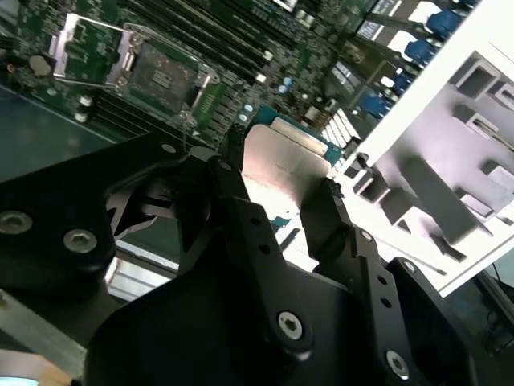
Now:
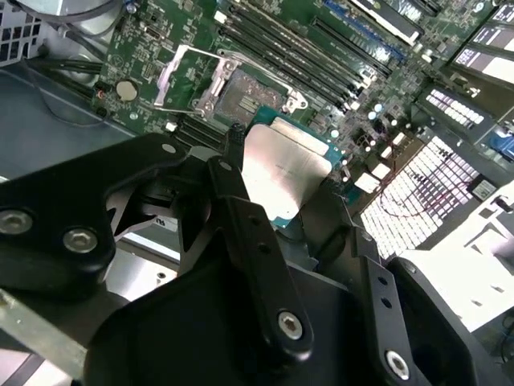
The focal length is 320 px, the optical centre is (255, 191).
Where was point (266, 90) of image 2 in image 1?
[176, 64]
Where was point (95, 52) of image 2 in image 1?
[6, 26]
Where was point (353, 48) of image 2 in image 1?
[255, 21]
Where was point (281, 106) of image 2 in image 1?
[193, 81]
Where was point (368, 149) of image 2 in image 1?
hidden
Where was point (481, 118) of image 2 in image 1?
[358, 82]
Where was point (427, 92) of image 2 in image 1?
[334, 64]
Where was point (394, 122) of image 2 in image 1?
[305, 96]
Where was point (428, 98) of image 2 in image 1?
[333, 70]
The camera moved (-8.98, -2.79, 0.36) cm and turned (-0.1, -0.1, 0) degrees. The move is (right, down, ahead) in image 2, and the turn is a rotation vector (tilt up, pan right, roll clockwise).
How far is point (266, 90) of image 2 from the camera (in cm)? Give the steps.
In image 1: (176, 64)
Lens distortion: small
Without the rotation = (176, 64) rotated by (0.1, 0.1, 0) degrees = (177, 63)
Parallax in x = 177 - 266 = -89 px
Pixels from centre = 177 - 255 = -78 px
Depth = (focal length * move right - pixels from centre * move ahead) / parallax = (320 * (-8.98) - (-78) * 0.36) / (-89) = (-2873.6 - (-28.08)) / (-89) = -2845.52 / (-89) = 32.0 cm
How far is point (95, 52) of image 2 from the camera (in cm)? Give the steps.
In image 1: (6, 26)
Lens distortion: small
Without the rotation = (6, 26) rotated by (0.1, 0.1, 0) degrees = (7, 26)
Parallax in x = 7 - 95 = -88 px
Pixels from centre = 7 - 255 = -248 px
Depth = (focal length * move right - pixels from centre * move ahead) / parallax = (320 * (-8.98) - (-248) * 0.36) / (-88) = (-2873.6 - (-89.28)) / (-88) = -2784.32 / (-88) = 31.6 cm
